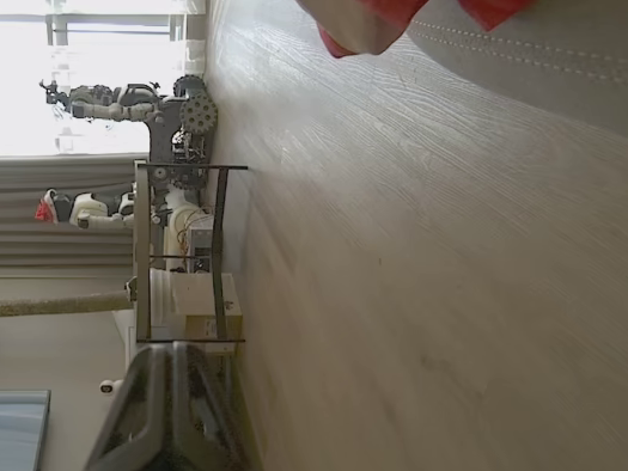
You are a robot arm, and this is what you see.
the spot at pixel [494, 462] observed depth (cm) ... 89
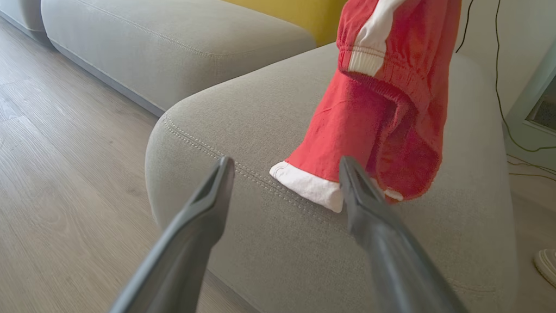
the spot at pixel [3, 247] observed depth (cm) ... 58
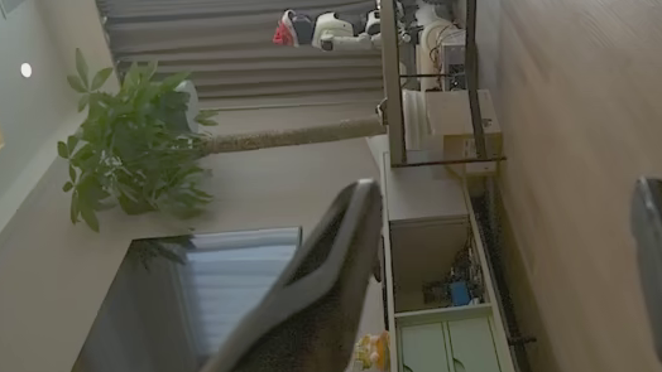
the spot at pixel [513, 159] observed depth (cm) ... 239
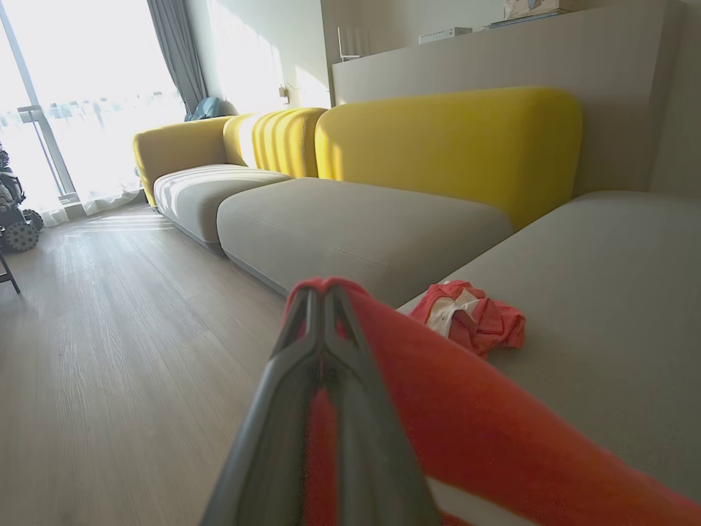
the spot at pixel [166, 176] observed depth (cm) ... 254
